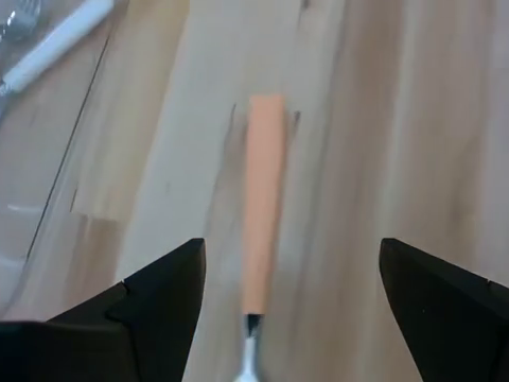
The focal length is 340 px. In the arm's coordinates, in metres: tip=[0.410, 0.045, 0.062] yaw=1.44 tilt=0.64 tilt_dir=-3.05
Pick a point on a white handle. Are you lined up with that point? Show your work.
White handle: at (16, 73)
Going straight down, the gripper lands at: (303, 267)
Error right in the image ≈ -0.174 m
Error up in the image ≈ 0.120 m
Image right, in the arm's axes = (cos(yaw), sin(yaw)) = (cos(1.44), sin(1.44)) = (0.130, 0.991)
Image up, in the arm's axes = (-sin(yaw), cos(yaw)) = (-0.991, 0.130)
Move = error right · image right + error up · image up = -0.174 · (0.130, 0.991) + 0.120 · (-0.991, 0.130) = (-0.142, -0.157) m
Target = tip + move = (0.410, 0.045) + (-0.142, -0.157) = (0.268, -0.112) m
Distance to move = √((-0.142)² + (-0.157)²) = 0.212 m
Lined up (within 0.02 m)? 0.212 ≥ 0.02, so no
